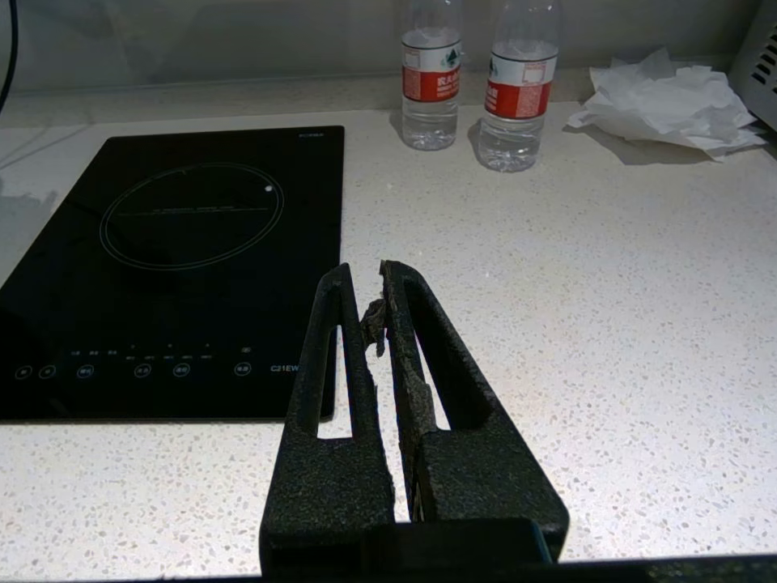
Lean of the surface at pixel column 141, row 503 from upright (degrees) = 90 degrees
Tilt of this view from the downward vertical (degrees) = 45 degrees
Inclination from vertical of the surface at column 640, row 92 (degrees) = 84 degrees
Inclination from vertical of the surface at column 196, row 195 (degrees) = 90 degrees
